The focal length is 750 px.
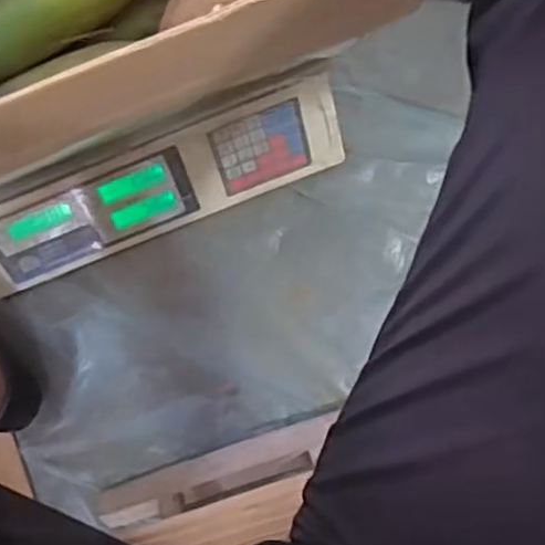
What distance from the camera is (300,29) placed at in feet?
1.174

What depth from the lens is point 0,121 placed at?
1.046 feet

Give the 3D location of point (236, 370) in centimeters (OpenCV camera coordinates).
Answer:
(-3.5, 9.0, 68.8)

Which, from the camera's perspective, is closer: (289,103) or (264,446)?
(289,103)

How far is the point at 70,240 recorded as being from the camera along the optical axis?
64.4 cm

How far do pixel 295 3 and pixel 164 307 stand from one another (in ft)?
1.291

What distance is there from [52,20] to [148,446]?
39.4 centimetres

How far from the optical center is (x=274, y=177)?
65.6 cm

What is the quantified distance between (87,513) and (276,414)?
0.198 m

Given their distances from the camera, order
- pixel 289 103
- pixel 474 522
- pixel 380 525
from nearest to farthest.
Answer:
pixel 474 522, pixel 380 525, pixel 289 103

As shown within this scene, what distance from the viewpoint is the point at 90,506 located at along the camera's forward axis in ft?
2.212

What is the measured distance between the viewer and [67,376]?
2.217ft

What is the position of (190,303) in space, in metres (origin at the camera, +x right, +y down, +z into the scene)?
(-0.075, 0.028, 0.675)

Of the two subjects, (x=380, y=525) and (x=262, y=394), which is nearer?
(x=380, y=525)

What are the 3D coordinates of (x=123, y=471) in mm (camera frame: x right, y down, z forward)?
(-138, 184, 679)

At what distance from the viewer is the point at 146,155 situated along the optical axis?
0.593 meters

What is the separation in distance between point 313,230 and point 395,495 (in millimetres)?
351

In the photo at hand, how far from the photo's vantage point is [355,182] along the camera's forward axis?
681 millimetres

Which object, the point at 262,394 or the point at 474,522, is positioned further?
the point at 262,394

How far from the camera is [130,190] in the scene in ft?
2.037

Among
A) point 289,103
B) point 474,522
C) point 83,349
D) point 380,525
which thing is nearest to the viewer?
point 474,522

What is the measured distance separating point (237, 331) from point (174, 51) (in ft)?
1.278

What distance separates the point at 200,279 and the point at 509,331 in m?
0.395
